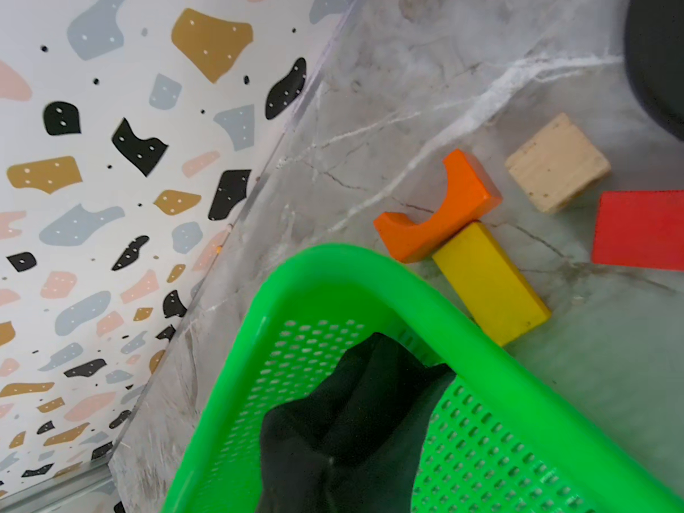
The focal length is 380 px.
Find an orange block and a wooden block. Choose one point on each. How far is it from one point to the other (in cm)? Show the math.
Orange block: at (411, 241), depth: about 21.4 cm
Wooden block: at (559, 163), depth: about 16.7 cm
Offset in the image plane: about 5.7 cm
Depth offset = 21.4 - 16.7 = 4.7 cm
Total distance = sqrt(offset in the image plane^2 + depth offset^2) = sqrt(5.7^2 + 4.7^2) = 7.4 cm
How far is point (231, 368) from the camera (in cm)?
22.0
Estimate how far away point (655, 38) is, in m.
0.152
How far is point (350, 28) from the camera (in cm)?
26.2
